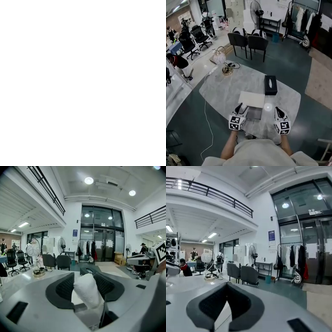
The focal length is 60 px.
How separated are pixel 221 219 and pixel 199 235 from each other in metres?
2.85

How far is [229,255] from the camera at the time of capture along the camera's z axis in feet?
16.14

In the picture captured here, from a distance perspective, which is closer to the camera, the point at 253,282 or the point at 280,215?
the point at 253,282

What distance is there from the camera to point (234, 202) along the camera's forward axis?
254.4 centimetres

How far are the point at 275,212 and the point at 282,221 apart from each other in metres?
0.56

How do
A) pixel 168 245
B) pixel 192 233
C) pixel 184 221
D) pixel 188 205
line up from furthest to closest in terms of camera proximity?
pixel 192 233
pixel 184 221
pixel 188 205
pixel 168 245

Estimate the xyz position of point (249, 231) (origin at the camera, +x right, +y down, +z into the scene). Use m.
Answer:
(0.048, -1.004, 3.671)

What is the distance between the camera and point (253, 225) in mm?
3168

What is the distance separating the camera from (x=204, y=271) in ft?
9.62

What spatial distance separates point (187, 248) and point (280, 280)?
20.187 ft

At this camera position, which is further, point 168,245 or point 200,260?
point 200,260

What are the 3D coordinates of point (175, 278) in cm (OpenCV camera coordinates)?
(-84.5, 36.4, 39.0)

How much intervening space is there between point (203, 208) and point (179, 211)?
3.874ft

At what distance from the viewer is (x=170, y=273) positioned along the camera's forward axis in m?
0.09

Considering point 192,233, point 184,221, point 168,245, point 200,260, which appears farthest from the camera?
point 192,233

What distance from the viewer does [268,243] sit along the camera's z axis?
10.108ft

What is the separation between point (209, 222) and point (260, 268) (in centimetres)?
326.5

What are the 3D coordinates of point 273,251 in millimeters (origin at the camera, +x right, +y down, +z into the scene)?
(1098, 87, 2907)

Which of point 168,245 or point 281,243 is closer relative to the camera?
point 168,245

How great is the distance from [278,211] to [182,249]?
21.758ft

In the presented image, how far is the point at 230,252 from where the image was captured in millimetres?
4878

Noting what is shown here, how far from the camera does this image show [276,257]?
109.69 inches

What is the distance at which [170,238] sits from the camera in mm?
1042
